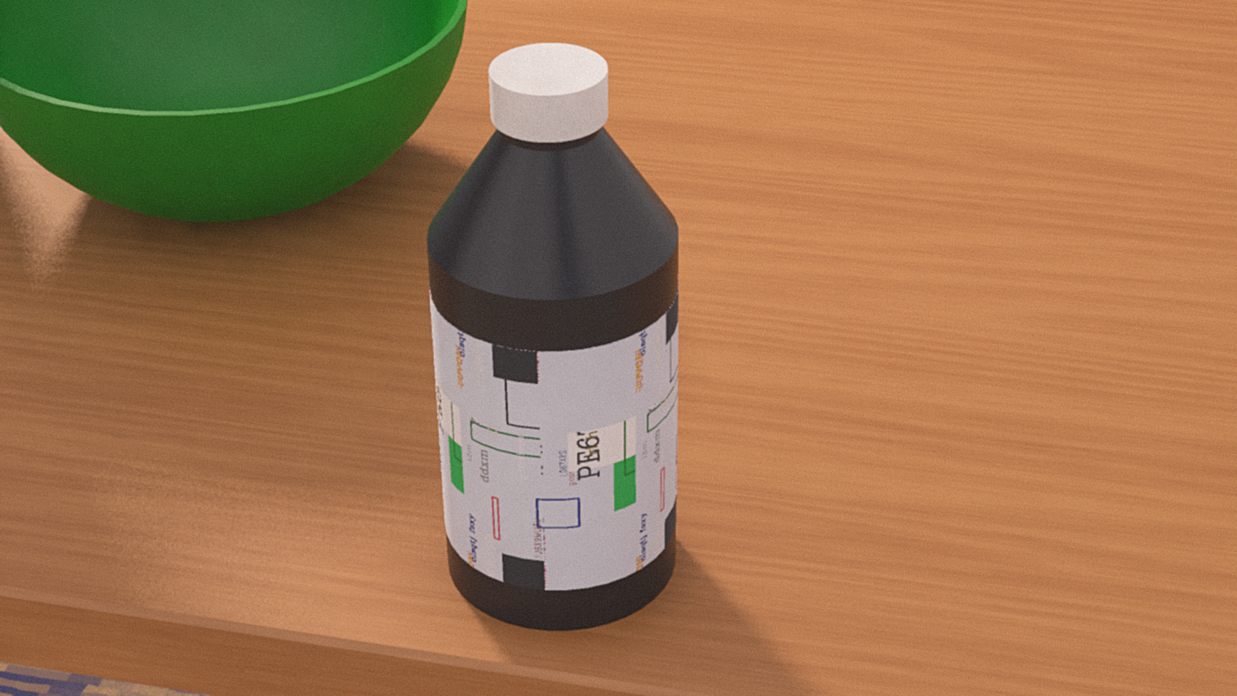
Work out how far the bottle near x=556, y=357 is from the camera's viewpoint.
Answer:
21.5 in
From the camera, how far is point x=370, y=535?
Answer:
24.9 in
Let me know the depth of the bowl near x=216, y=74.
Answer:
34.0 in
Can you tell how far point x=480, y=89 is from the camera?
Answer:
34.6 in
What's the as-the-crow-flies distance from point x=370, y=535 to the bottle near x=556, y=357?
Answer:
4.6 in
